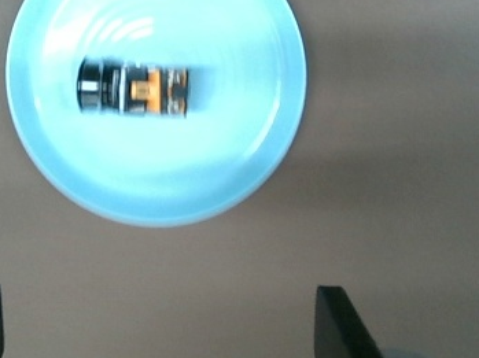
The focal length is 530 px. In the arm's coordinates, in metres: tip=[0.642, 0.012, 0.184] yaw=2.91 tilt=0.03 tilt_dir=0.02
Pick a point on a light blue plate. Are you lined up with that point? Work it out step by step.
Light blue plate: pixel (161, 191)
Going straight down, the gripper lands at: (185, 182)
Gap right in the image ≈ -0.016 m
Gap up in the image ≈ -0.005 m
Image right, in the arm's axes = (cos(yaw), sin(yaw)) = (cos(2.91), sin(2.91)) = (-0.973, 0.230)
Image up, in the arm's axes = (-sin(yaw), cos(yaw)) = (-0.230, -0.973)
Move = gap right * image right + gap up * image up = -0.016 * (-0.973, 0.230) + (-0.005) * (-0.230, -0.973) = (0.017, 0.001) m
New position = tip + move = (0.642, 0.012) + (0.017, 0.001) = (0.659, 0.013) m
Length of the move = sqrt(0.017^2 + 0.001^2) = 0.017 m
Lined up (within 0.02 m)? 0.017 < 0.02, so yes
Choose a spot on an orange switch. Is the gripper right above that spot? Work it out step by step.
Orange switch: pixel (140, 88)
Going straight down, the gripper lands at: (185, 182)
Gap right in the image ≈ -0.023 m
Gap up in the image ≈ 0.064 m
Image right, in the arm's axes = (cos(yaw), sin(yaw)) = (cos(2.91), sin(2.91)) = (-0.973, 0.230)
Image up, in the arm's axes = (-sin(yaw), cos(yaw)) = (-0.230, -0.973)
Move = gap right * image right + gap up * image up = -0.023 * (-0.973, 0.230) + 0.064 * (-0.230, -0.973) = (0.008, -0.068) m
New position = tip + move = (0.642, 0.012) + (0.008, -0.068) = (0.650, -0.056) m
Length of the move = sqrt(0.008^2 + (-0.068)^2) = 0.068 m
Lined up (within 0.02 m)? 0.068 >= 0.02, so no
